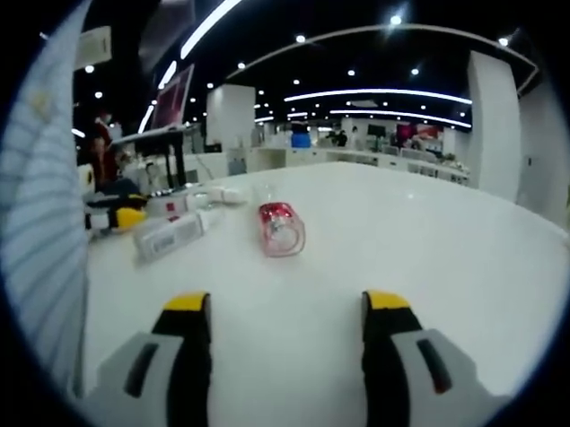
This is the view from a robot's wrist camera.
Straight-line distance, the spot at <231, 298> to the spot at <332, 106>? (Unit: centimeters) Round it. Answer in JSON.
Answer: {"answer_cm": 598}
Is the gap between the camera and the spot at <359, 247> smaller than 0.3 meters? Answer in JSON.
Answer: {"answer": true}
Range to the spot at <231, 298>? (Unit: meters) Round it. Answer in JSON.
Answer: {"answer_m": 0.11}
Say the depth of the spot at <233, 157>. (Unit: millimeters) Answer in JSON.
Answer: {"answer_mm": 4093}
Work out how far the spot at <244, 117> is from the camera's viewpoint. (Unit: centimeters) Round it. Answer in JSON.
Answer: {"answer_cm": 414}
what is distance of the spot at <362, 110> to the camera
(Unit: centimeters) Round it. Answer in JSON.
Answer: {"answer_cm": 463}
